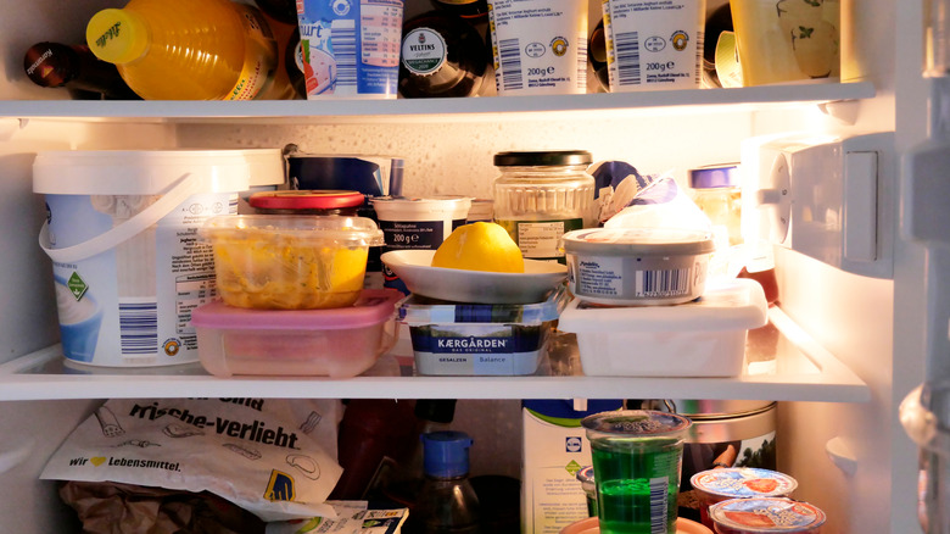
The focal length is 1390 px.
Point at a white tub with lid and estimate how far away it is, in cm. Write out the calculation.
Pixel: (135, 246)
Edge pixels: (87, 363), (177, 151)
Size in pixels = √((177 - 87)² + (363 - 151)²) = 230 px
True size ≈ 18.6 cm
Distance from the camera = focal length × true size / size in pixels = 1390 × 18.6 / 230 = 112.4 cm
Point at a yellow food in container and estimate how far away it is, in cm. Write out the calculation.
Pixel: (291, 259)
Edge pixels: (216, 261), (381, 244)
Size in pixels = √((381 - 216)² + (261 - 244)²) = 166 px
True size ≈ 13.3 cm
Distance from the camera = focal length × true size / size in pixels = 1390 × 13.3 / 166 = 111.4 cm
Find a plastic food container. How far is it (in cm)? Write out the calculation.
Pixel: (668, 333)
Edge pixels: (558, 328), (765, 321)
Size in pixels = √((765 - 558)² + (328 - 321)²) = 207 px
True size ≈ 16.0 cm
Distance from the camera = focal length × true size / size in pixels = 1390 × 16.0 / 207 = 107.4 cm
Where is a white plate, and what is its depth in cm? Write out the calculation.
Pixel: (474, 279)
Edge pixels: (384, 262), (562, 282)
Size in pixels = √((562 - 384)² + (282 - 262)²) = 179 px
True size ≈ 14.3 cm
Distance from the camera = focal length × true size / size in pixels = 1390 × 14.3 / 179 = 111.0 cm
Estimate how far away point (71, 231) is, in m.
1.12
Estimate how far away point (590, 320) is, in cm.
106.9
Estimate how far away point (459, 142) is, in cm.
137.1
